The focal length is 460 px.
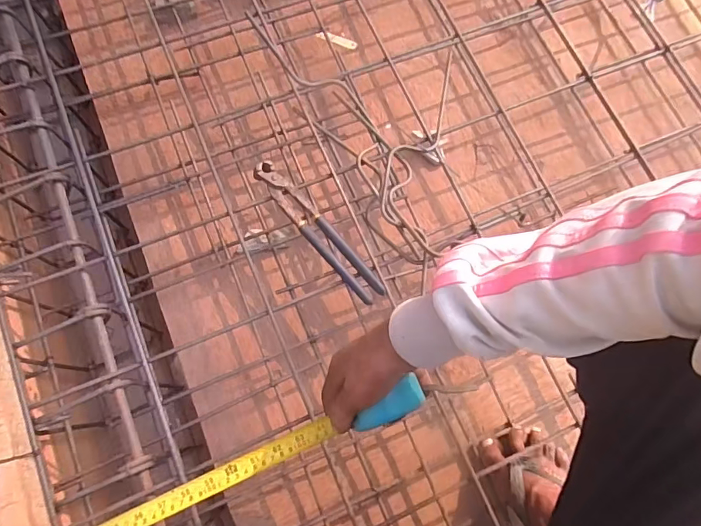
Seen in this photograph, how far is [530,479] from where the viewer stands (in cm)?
58.6

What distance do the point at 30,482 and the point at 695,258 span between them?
2.097 ft

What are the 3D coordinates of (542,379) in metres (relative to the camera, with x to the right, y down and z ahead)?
(0.290, 0.176, 0.701)

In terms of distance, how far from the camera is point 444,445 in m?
0.665

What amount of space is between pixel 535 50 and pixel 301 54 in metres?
0.430

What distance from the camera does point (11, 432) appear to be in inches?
19.51

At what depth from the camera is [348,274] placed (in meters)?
0.615

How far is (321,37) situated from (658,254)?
0.717 meters

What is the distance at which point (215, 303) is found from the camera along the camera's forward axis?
0.687 meters

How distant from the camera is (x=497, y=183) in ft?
2.570

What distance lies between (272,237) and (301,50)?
13.82 inches

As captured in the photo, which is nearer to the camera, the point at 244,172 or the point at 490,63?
the point at 244,172

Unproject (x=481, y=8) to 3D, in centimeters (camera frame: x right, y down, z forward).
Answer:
(24.4, -47.7, 86.4)

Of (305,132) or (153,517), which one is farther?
(305,132)

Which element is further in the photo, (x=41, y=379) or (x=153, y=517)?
(x=41, y=379)

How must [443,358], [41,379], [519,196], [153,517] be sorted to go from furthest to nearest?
[519,196]
[41,379]
[153,517]
[443,358]

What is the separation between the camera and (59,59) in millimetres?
881

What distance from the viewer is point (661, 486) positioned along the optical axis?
0.319m

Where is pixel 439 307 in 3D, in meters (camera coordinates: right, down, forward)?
(0.063, 0.031, 0.326)

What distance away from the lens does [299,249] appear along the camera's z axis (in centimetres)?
71.4

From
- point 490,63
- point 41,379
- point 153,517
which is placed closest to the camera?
point 153,517

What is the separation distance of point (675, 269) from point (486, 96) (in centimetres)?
65.0

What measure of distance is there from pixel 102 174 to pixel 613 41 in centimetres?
98.7
